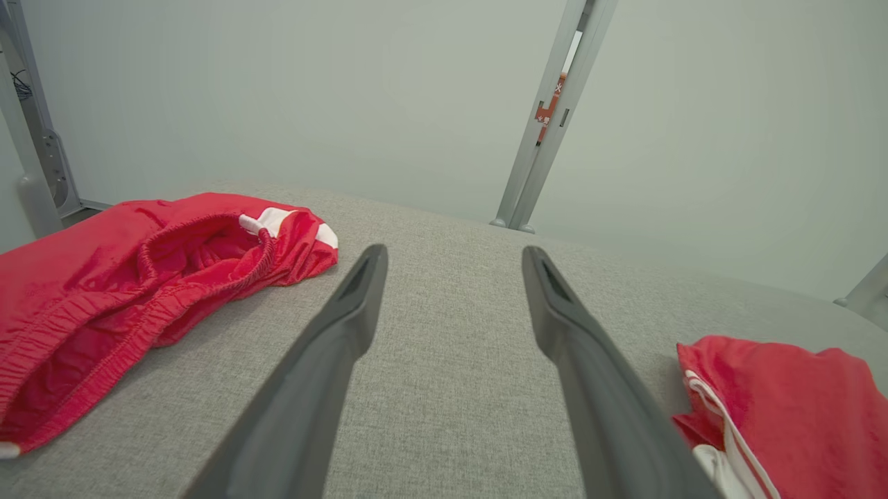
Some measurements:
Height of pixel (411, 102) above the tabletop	2.3 in
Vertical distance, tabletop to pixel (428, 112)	1.8 in
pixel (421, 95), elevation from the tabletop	2.9 in
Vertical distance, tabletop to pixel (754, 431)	1.4 in
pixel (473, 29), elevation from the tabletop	7.8 in
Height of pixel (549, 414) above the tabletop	0.0 in
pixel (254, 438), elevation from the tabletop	5.2 in
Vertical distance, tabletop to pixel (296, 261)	0.7 in
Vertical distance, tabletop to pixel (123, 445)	0.0 in
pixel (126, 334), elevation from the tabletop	0.8 in
